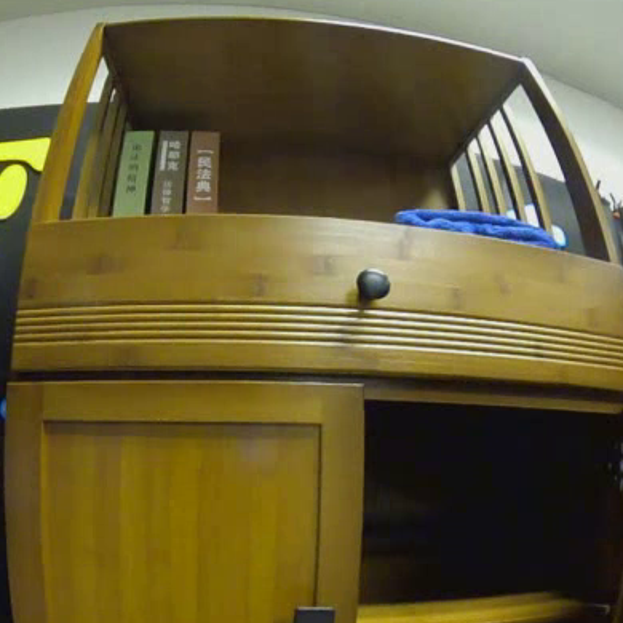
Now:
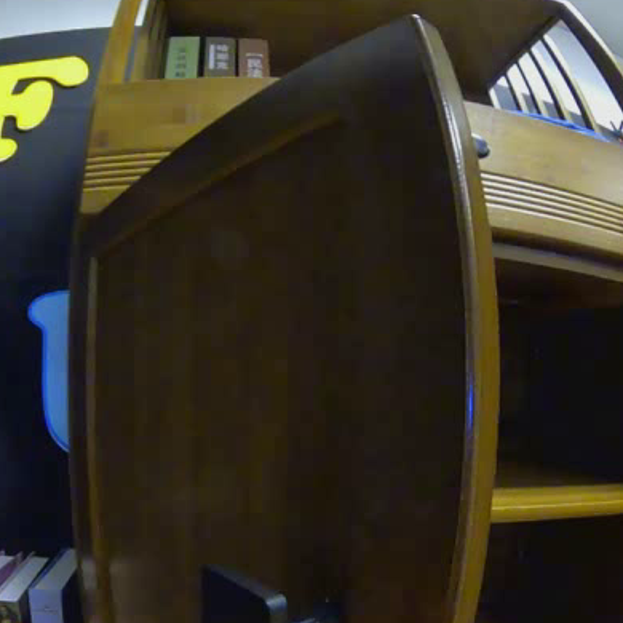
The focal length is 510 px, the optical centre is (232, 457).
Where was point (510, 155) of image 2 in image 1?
[421, 284]
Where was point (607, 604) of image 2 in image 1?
out of view
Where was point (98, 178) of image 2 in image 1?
[24, 332]
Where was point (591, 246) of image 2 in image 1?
[499, 378]
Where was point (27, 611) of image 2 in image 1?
out of view
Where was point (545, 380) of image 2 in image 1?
[487, 477]
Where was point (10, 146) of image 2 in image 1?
out of view
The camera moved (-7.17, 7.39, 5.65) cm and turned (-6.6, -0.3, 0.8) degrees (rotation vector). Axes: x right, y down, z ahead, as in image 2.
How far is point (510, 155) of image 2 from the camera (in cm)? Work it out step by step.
In image 1: (421, 284)
Lens distortion: too large to triangulate
Depth ~ 30.2 cm
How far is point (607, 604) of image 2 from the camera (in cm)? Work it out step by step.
In image 1: out of view, so can't triangulate
Depth ~ 46.9 cm
